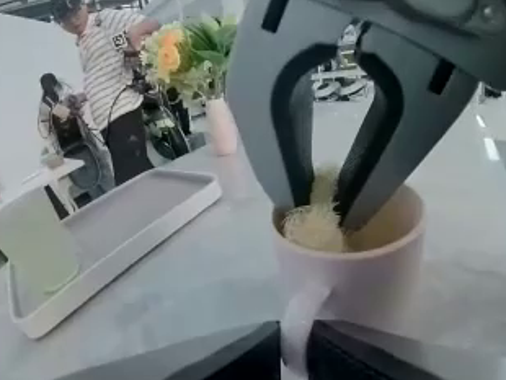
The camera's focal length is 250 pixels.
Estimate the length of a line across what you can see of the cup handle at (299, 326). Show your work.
Real span ~ 3.3 cm
Edge pixels: (287, 366), (313, 283)
Span in pixels = sqrt((313 - 287)**2 + (366 - 283)**2) = 87 px
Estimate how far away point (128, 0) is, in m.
3.512
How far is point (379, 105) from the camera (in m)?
0.115
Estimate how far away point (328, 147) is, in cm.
48.7
